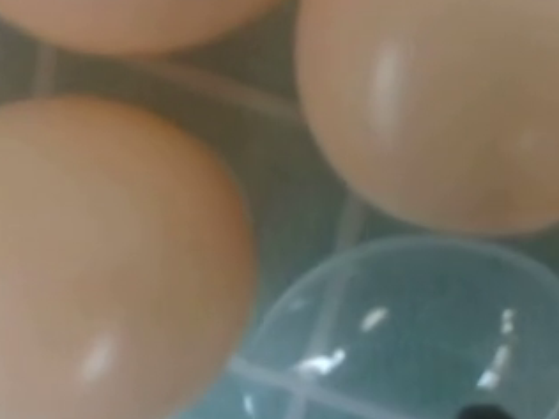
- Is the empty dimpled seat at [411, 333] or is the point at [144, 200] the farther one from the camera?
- I'd go with the empty dimpled seat at [411, 333].
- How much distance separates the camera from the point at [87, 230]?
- Its depth is about 12.0 centimeters.
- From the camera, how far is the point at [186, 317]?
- The camera is 12.4 centimeters from the point at [186, 317].
